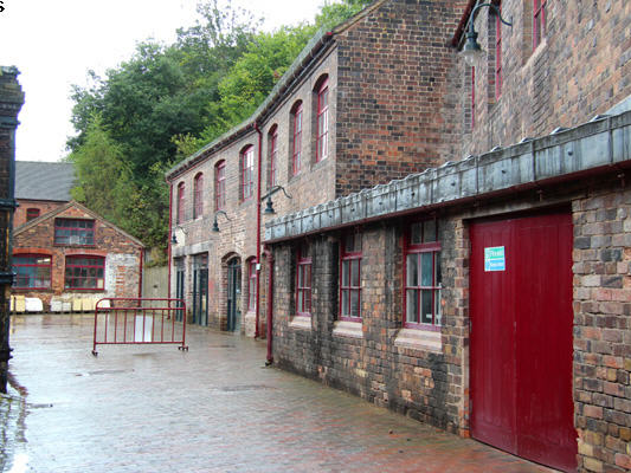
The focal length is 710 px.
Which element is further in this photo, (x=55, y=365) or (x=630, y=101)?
(x=55, y=365)

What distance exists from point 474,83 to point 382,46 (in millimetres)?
1966

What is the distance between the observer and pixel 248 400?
1031cm

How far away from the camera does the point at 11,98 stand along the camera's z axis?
1075cm

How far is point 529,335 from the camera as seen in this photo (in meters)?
6.78

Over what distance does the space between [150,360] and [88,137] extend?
35.6 m

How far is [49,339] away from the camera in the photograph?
68.7 feet

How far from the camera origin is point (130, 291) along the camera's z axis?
1557 inches

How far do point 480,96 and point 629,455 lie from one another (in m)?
8.57

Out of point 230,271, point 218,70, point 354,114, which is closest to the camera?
point 354,114

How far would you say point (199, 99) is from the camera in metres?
48.4

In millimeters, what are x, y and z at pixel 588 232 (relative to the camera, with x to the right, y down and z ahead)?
(2245, -34, 5758)

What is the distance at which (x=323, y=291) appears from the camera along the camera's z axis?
38.9 feet

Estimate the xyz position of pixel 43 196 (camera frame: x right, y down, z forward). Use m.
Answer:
(-18.76, -2.73, 48.93)

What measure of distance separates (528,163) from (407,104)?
814 cm

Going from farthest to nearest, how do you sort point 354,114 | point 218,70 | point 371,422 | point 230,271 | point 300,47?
1. point 218,70
2. point 300,47
3. point 230,271
4. point 354,114
5. point 371,422

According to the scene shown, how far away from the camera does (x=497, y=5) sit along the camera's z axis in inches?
470

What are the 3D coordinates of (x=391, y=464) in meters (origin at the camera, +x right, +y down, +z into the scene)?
(0.71, 2.14, 6.62)

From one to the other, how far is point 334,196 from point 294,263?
1516 mm

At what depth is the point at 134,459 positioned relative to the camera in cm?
681

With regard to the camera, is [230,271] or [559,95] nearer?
[559,95]

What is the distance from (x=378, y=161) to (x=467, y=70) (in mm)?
2540
